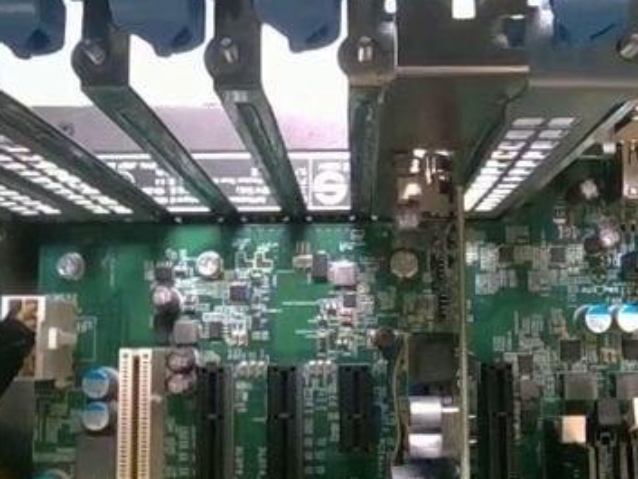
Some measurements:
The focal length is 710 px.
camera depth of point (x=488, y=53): 0.107 metres
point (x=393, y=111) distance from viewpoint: 0.121 metres
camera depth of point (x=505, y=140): 0.134 metres
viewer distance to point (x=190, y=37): 0.105 metres
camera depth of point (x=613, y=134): 0.191 metres
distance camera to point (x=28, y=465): 0.213 metres
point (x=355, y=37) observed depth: 0.108 metres
